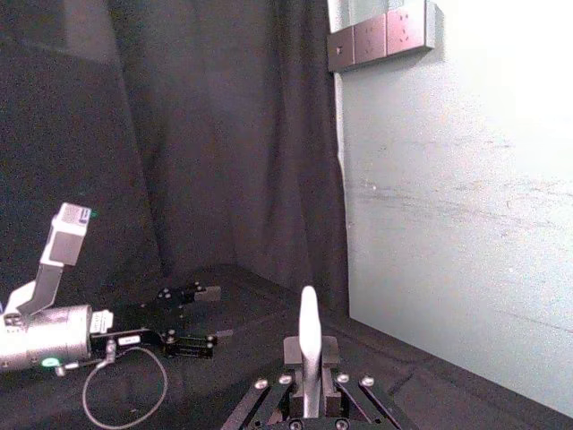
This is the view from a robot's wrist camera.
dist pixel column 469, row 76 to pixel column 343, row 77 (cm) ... 30
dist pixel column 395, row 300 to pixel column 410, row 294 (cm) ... 6
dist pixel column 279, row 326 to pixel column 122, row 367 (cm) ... 24
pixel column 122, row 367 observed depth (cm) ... 49
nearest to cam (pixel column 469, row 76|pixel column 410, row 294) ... pixel column 469, row 76
